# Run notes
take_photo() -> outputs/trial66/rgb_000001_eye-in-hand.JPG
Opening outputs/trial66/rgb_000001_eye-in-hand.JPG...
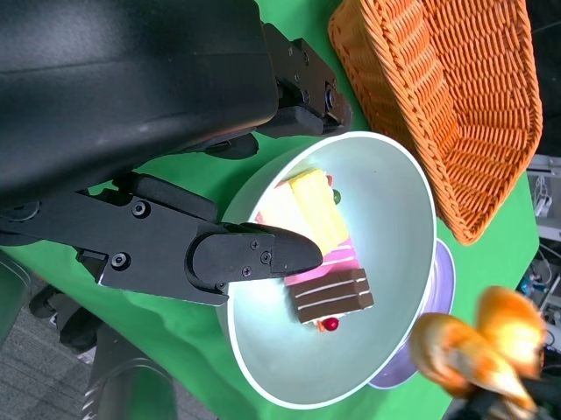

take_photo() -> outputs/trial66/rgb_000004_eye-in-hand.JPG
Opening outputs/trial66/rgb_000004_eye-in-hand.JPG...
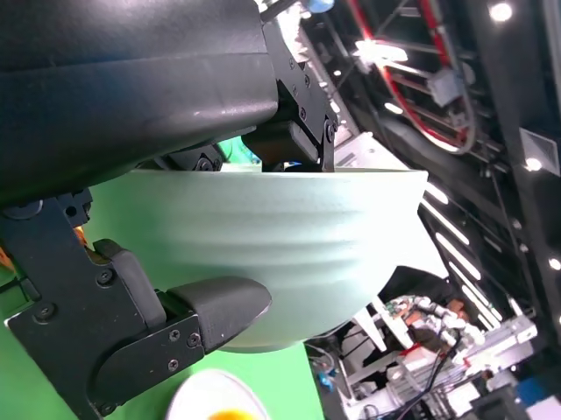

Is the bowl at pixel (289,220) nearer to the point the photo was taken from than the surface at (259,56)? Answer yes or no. No.
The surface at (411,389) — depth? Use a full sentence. In camera coordinates, the surface at (411,389) has a depth of 260.6 cm.
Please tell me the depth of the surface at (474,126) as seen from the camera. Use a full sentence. The distance from the camera to the surface at (474,126) is 385.8 cm.
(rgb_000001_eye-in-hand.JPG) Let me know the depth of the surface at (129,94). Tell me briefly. The camera depth at the surface at (129,94) is 6.8 cm.
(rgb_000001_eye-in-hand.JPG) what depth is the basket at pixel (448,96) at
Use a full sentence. The range from the camera to the basket at pixel (448,96) is 41.7 cm.
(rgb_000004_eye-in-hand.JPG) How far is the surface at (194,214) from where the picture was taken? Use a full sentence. The estimated depth of the surface at (194,214) from the camera is 9.2 cm.
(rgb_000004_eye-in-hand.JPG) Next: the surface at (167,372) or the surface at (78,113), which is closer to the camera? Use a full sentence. Of the surface at (167,372) and the surface at (78,113), the one in front from the camera's view is the surface at (78,113).
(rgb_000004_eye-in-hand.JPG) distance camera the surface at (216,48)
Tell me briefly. The camera depth at the surface at (216,48) is 6.0 cm.
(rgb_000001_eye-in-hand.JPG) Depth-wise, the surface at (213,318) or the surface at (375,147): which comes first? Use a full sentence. Between the surface at (213,318) and the surface at (375,147), the lens is nearest to the surface at (375,147).
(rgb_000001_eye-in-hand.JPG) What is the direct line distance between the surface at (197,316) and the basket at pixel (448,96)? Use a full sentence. The actual distance between the surface at (197,316) and the basket at pixel (448,96) is close to 37.8 cm.
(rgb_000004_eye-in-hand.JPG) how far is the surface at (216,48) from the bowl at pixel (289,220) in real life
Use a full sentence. The real-world distance between the bowl at pixel (289,220) and the surface at (216,48) is approximately 4.8 cm.
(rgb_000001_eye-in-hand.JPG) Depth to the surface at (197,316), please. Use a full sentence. The surface at (197,316) has a depth from the camera of 29.1 cm.
